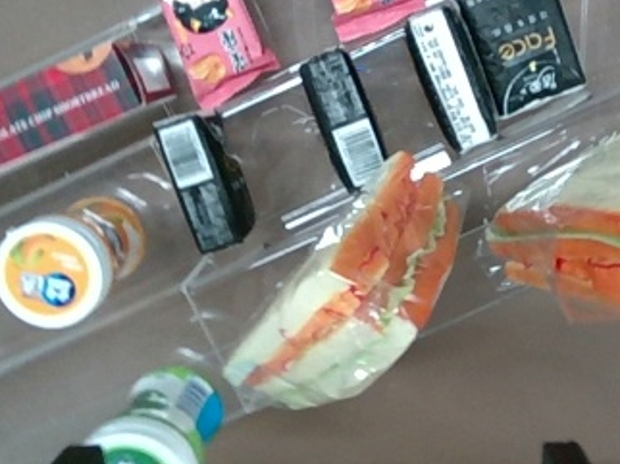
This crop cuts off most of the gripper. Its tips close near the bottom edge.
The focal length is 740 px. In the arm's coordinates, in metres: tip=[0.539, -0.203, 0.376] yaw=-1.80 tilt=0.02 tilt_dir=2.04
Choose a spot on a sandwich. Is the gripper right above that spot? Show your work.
Sandwich: pixel (351, 310)
Going straight down, the gripper lands at: (360, 282)
Gap right in the image ≈ -0.004 m
Gap up in the image ≈ -0.011 m
Image right, in the arm's axes = (cos(yaw), sin(yaw)) = (cos(-1.80), sin(-1.80)) = (-0.227, -0.974)
Image up, in the arm's axes = (-sin(yaw), cos(yaw)) = (0.974, -0.227)
Move = gap right × image right + gap up × image up = -0.004 × (-0.227, -0.974) + (-0.011) × (0.974, -0.227) = (-0.010, 0.006) m
Goal = tip + move = (0.539, -0.203) + (-0.010, 0.006) = (0.529, -0.197) m
Length of the move = √((-0.010)² + 0.006²) = 0.012 m
Lined up (within 0.02 m)? 0.012 < 0.02, so yes
